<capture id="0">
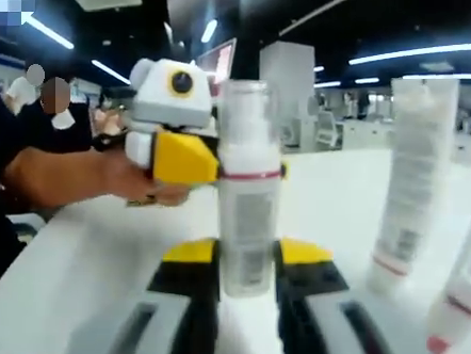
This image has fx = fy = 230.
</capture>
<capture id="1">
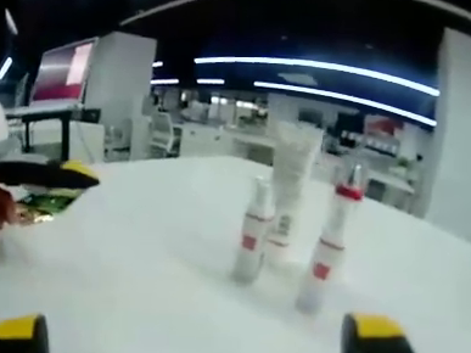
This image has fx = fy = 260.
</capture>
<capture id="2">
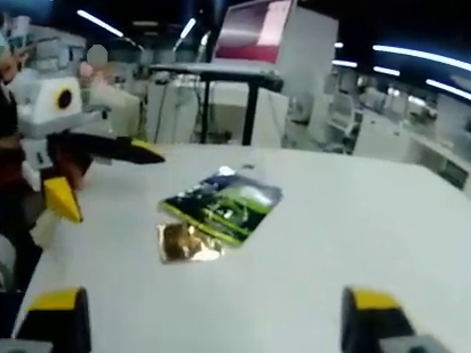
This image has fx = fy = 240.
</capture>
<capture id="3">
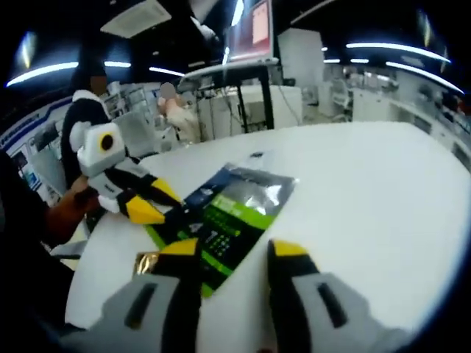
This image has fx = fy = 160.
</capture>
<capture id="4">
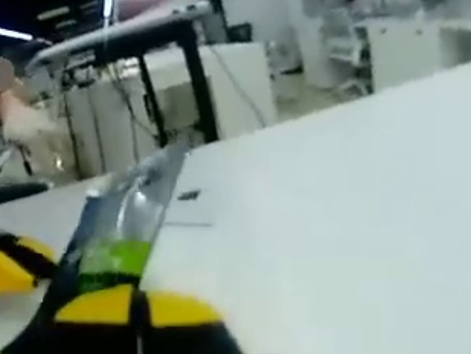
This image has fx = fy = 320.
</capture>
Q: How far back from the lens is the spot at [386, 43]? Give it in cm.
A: Depth: 238.0 cm.
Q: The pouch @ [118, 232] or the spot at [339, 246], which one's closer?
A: The pouch @ [118, 232], I think.
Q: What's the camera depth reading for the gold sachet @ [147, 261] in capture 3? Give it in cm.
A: 12.0 cm.
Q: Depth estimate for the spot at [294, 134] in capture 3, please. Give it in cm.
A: 31.9 cm, roughly.
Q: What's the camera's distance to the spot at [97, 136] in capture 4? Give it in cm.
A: Approximately 164.4 cm.
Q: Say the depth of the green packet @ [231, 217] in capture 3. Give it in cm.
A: I'd estimate 15.7 cm.
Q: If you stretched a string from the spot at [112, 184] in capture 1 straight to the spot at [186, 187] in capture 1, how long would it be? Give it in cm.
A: About 18.7 cm.
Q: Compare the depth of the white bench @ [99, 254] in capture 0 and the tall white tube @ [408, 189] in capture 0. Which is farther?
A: The white bench is the more distant one.
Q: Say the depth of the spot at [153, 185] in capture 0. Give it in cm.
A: It's about 20.3 cm away.
